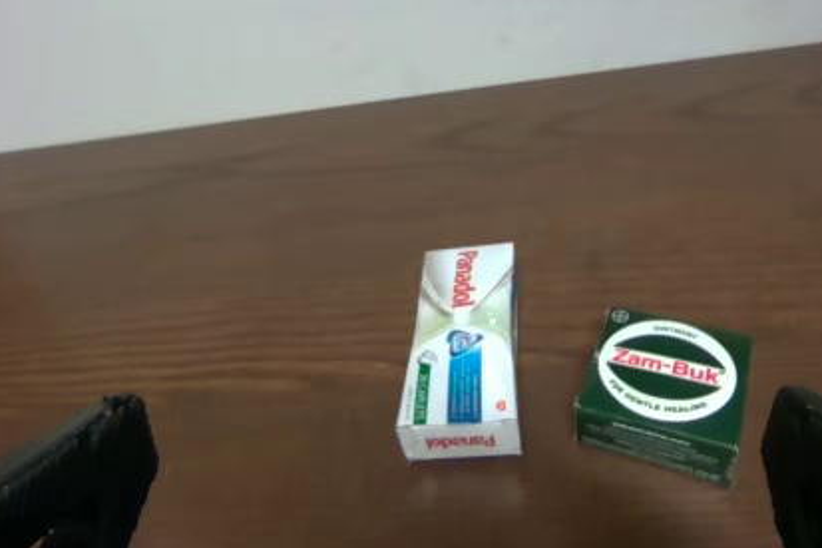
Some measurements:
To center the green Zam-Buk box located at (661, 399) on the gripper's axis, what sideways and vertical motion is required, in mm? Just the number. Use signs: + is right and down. [89, 116]
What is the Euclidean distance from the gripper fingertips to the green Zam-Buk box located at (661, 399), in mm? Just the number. 194
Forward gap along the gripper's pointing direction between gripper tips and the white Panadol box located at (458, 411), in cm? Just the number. 13.1
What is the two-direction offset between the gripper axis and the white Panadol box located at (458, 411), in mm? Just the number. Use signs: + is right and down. [8, 126]
